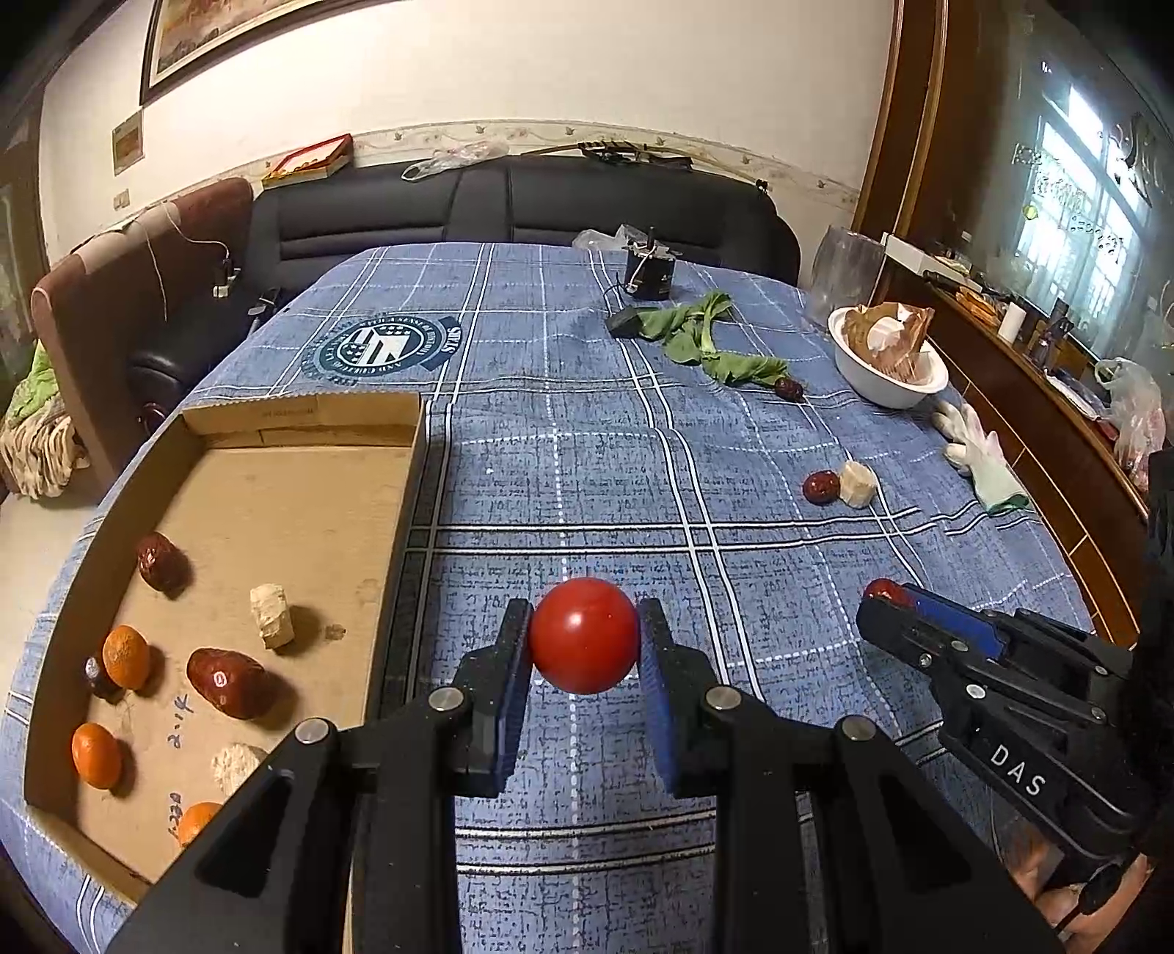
camera to the cardboard box at (x=412, y=470) distance pls
Write numbers in words. -> nine inches
To pick up the tomato at (x=585, y=644), how wide is it across? Write numbers in words. -> one inch
What is the distance between the camera and the tomato at (x=585, y=644)? Write numbers in words. -> four inches
In the actual world, the cardboard box at (x=412, y=470) is how far from the tomato at (x=585, y=644)? Write numbers in words. -> six inches
